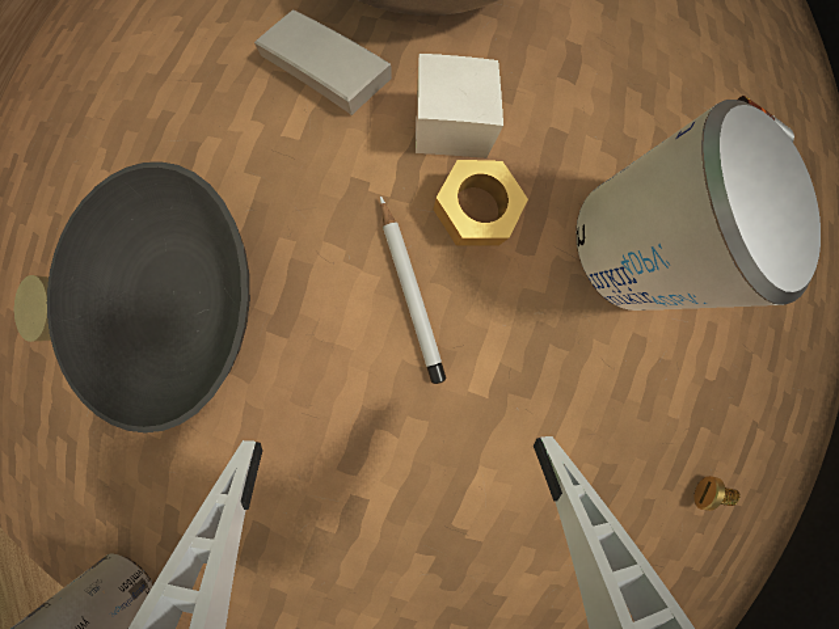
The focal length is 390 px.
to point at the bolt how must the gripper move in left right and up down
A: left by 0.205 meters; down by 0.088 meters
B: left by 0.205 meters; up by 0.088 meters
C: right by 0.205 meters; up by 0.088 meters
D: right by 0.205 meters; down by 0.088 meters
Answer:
D
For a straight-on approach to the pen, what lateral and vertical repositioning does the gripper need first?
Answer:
Right by 0.011 meters; up by 0.004 meters
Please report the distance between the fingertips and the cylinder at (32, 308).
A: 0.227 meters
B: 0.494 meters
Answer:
A
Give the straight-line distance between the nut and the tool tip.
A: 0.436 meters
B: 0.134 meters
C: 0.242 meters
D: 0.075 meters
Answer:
B
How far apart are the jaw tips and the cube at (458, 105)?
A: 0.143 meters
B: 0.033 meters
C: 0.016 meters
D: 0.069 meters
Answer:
A
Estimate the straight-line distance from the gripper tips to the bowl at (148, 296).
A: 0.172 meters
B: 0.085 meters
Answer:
A
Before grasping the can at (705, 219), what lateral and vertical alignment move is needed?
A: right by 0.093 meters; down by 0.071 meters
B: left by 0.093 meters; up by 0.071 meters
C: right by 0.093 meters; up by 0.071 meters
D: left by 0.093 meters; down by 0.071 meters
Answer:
C
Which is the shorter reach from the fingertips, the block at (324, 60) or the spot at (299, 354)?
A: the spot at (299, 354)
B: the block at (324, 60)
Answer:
A
